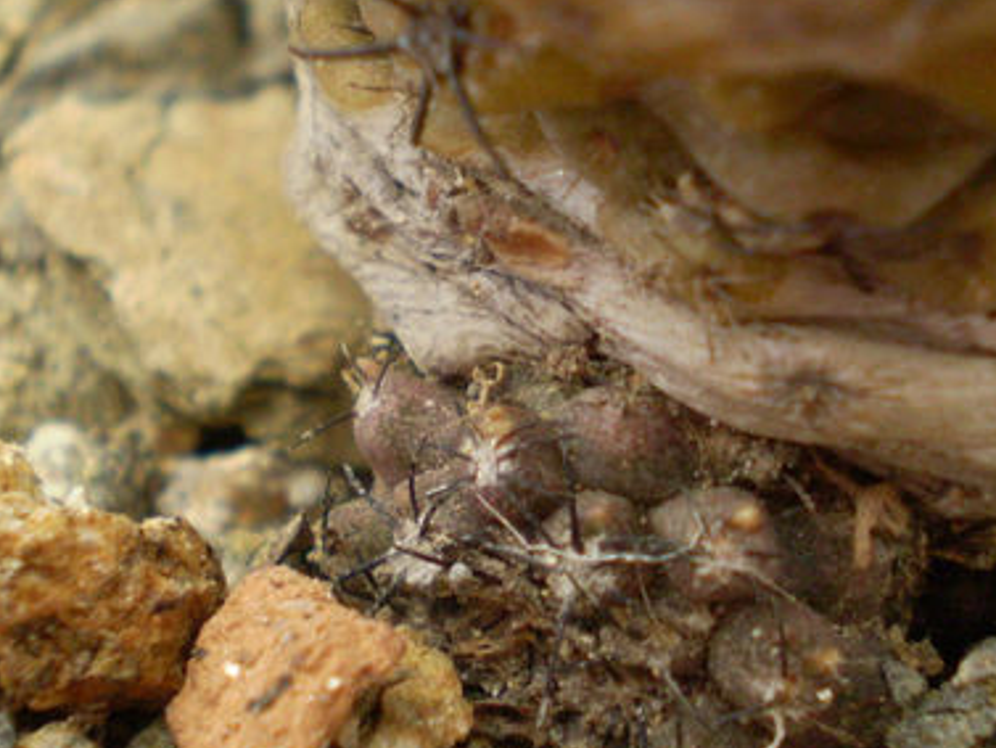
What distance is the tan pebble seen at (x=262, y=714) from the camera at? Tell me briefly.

Depth: 44 millimetres.

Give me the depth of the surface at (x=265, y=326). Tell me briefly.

Roughly 64 millimetres.

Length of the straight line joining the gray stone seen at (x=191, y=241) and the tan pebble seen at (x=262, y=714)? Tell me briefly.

approx 28 millimetres

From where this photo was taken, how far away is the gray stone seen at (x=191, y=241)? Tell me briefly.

66 millimetres or so.

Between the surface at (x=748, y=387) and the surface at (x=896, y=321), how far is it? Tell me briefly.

About 5 millimetres apart.

